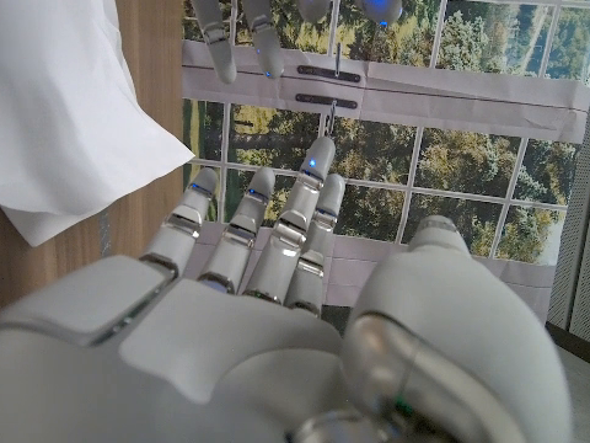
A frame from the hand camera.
Measured point to point, the paper at (11, 85) and the spot at (531, 283) are 0.843 meters apart.
The range from the camera to the spot at (234, 44) is 0.555 meters.
Between the spot at (515, 100) and the paper at (11, 85), the nearer to the camera turns out to be the paper at (11, 85).
Between the spot at (57, 64) and the spot at (531, 283), the lens is nearest to the spot at (57, 64).
The depth at the spot at (400, 183) is 0.574 meters.
In camera coordinates, the spot at (37, 142) has a depth of 0.203 meters.
